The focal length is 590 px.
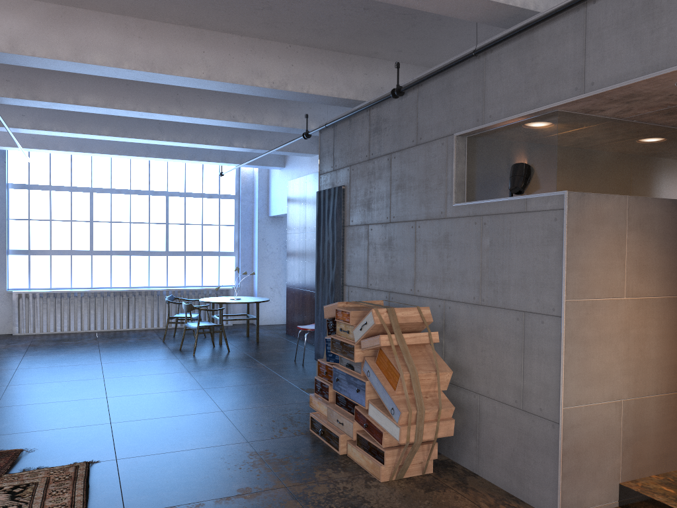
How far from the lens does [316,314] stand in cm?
764

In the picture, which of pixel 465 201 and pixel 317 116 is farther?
pixel 317 116

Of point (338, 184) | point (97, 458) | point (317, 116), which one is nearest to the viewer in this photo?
point (97, 458)

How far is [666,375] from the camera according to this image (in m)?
4.22

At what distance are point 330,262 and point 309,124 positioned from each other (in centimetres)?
235

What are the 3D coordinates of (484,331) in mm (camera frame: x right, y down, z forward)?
(936, 494, 4506)

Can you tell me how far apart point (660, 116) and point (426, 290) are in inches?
90.5

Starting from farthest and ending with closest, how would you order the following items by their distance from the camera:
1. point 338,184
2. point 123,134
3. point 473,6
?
point 123,134, point 338,184, point 473,6

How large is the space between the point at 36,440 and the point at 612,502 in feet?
15.8

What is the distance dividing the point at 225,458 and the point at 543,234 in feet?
10.2

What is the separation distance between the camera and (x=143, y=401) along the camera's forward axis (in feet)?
21.9

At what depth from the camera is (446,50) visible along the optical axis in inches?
255

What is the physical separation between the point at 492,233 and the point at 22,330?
10.6 m

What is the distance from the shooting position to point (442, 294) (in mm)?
5034

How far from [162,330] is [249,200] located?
3.52 metres

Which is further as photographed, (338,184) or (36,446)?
(338,184)

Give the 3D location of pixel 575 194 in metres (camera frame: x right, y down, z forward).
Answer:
(1.37, -0.47, 3.78)

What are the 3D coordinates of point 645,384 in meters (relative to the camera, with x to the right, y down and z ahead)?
(1.99, 0.83, 4.12)

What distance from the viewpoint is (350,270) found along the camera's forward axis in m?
6.76

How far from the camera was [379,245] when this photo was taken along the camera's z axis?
6115mm

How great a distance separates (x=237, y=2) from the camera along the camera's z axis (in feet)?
17.3

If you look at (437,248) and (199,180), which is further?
(199,180)

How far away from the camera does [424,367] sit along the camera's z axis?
176 inches
